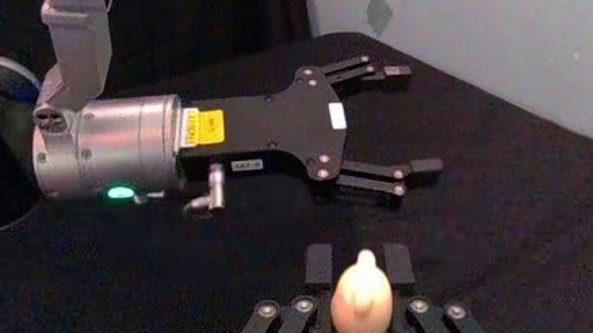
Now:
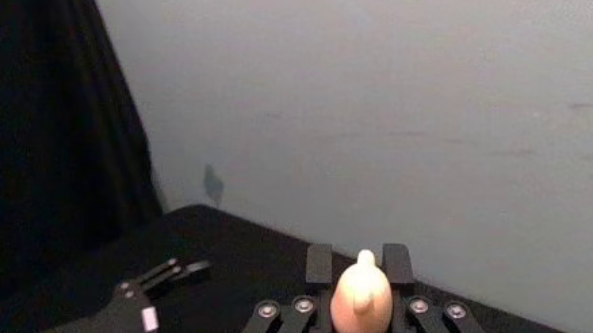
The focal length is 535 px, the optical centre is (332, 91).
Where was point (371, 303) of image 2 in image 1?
moved
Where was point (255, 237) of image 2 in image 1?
[422, 75]
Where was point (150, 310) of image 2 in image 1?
[338, 107]
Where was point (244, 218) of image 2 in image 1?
[408, 54]
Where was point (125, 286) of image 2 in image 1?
[307, 72]
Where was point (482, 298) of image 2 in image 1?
out of view
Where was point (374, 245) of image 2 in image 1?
[583, 110]
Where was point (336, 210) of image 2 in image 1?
[540, 59]
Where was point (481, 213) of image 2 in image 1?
out of view
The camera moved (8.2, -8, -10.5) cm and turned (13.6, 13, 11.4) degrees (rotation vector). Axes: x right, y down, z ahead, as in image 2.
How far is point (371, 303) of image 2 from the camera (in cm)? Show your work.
Match in image 1: it moved, so can't triangulate
Depth ≈ 12.8 cm
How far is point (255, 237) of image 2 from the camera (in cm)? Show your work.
Match in image 1: (422, 75)
Lens distortion: small
Corrected for the turn = (422, 75) rotated by (-13.6, -13, -11.4) degrees = (308, 197)
Shift in x = 308 − 255 = 53 px
Pixels from centre = 308 − 332 = -24 px
Depth = (focal length × move right − pixels from centre × move ahead) ÷ shift = (535 × 8.2 − (-24) × (-10.5)) ÷ 53 = (4387 − 252) ÷ 53 = 4135 ÷ 53 = 78.0 cm
